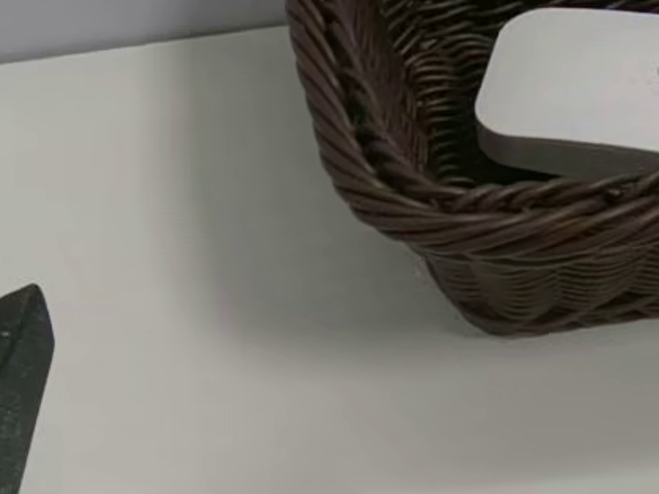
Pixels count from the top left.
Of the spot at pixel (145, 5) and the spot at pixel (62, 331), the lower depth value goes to the spot at pixel (62, 331).
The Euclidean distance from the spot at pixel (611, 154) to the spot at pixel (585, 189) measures 9.2cm.
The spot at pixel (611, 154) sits 30.9cm from the camera.
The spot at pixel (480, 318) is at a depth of 30.7cm.
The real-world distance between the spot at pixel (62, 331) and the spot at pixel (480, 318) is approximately 14.0cm.
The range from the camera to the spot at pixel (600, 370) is 30.7cm.
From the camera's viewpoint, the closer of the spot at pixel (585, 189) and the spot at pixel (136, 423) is the spot at pixel (585, 189).
